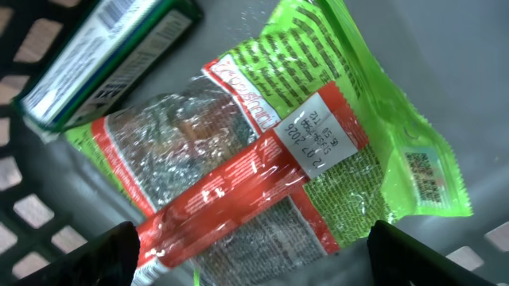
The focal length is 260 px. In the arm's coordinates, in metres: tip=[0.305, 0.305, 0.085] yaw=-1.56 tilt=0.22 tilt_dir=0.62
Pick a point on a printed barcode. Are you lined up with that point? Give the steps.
Printed barcode: at (117, 11)
Spot straight below the gripper: (261, 198)
Gap right in the image ≈ -0.064 m
Gap up in the image ≈ 0.083 m
Image right, in the arm's axes = (cos(yaw), sin(yaw)) = (cos(-1.56), sin(-1.56)) = (0.011, -1.000)
Image up, in the arm's axes = (-sin(yaw), cos(yaw)) = (1.000, 0.011)
Move = gap right · image right + gap up · image up = -0.064 · (0.011, -1.000) + 0.083 · (1.000, 0.011) = (0.082, 0.065) m
New position = tip + move = (0.305, 0.305) + (0.082, 0.065) = (0.387, 0.370) m
Length of the move = √(0.082² + 0.065²) = 0.105 m
Lined up (within 0.02 m)? 0.105 ≥ 0.02, so no
